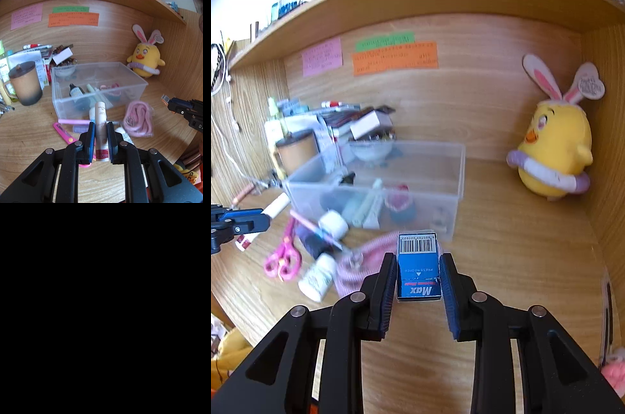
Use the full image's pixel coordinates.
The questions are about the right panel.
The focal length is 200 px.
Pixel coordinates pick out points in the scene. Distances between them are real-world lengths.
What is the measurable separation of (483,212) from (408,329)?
0.659ft

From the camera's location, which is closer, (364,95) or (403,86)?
(403,86)

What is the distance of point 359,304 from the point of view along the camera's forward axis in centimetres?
7.0

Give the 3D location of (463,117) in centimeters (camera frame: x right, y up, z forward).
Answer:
(10.0, 19.7, 39.9)

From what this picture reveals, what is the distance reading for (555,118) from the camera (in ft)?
0.76

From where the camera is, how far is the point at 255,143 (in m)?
0.39

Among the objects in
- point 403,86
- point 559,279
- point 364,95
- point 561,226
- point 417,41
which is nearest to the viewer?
point 559,279

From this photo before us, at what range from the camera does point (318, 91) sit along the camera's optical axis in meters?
0.44

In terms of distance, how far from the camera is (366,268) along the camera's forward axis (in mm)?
186

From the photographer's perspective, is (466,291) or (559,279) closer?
(466,291)

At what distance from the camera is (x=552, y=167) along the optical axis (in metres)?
0.24

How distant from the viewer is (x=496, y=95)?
0.34 m

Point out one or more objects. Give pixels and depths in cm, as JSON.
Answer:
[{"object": "small blue staple box", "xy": [419, 267], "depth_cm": 11.5}]

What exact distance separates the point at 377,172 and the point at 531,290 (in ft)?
1.11

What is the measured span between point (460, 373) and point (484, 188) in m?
0.30

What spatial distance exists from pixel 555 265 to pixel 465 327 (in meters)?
0.21

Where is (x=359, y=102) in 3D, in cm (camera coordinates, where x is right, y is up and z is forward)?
(-14.9, 26.6, 44.0)

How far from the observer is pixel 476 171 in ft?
1.31
